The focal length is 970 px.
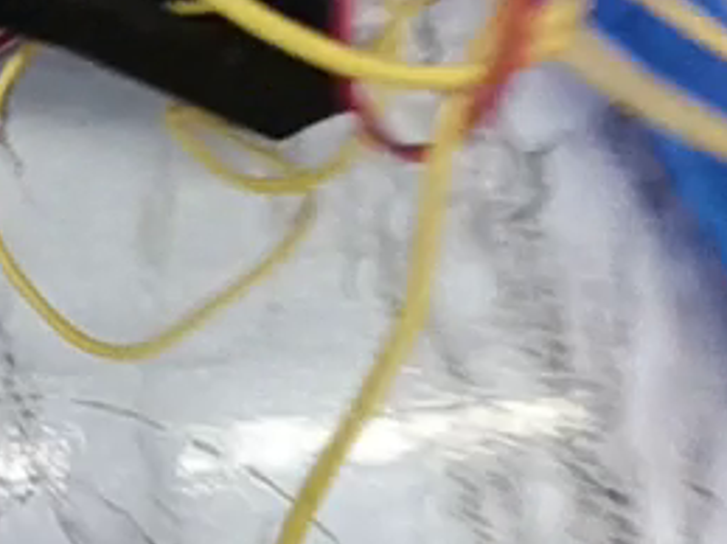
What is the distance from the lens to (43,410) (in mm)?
149

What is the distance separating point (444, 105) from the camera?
17.1 cm

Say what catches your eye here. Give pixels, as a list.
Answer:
- red strand [512, 12]
- single yellow cable [357, 405]

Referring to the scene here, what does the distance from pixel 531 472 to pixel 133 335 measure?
0.240 ft

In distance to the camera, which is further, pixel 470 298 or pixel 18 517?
pixel 470 298

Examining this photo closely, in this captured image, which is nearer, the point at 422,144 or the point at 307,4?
the point at 307,4

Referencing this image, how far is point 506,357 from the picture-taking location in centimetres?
17.0

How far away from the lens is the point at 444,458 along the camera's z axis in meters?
0.164

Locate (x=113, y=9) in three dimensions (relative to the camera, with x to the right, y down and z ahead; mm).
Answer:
(-32, -34, 120)

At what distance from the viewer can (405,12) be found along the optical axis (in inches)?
6.80

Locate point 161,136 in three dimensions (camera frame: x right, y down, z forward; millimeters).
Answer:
(-34, -23, 162)

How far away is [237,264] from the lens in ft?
0.529

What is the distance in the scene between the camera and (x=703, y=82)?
5.73 inches

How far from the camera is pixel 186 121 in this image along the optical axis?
0.163 metres

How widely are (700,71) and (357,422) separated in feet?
0.262

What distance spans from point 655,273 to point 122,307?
0.324ft

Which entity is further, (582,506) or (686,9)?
(582,506)

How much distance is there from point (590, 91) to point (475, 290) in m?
0.047
